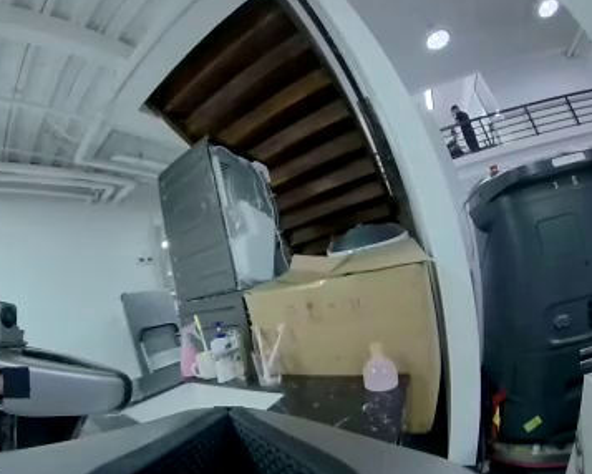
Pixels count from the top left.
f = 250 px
What's the depth of the point at (78,340) in this frame?
Answer: 1.67 metres.
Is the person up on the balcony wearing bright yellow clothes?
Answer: No, the clothes are dark.
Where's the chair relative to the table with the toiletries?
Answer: The gray chair is to the left of the table, by the white wall.
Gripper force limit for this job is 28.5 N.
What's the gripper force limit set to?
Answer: 28.5 N
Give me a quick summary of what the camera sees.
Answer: An indoor space with a dark table holding bottles and toothbrushes in a cup, a large cardboard box and stacked gray items behind it, the underside of a staircase above, and a big dark bin on the right.
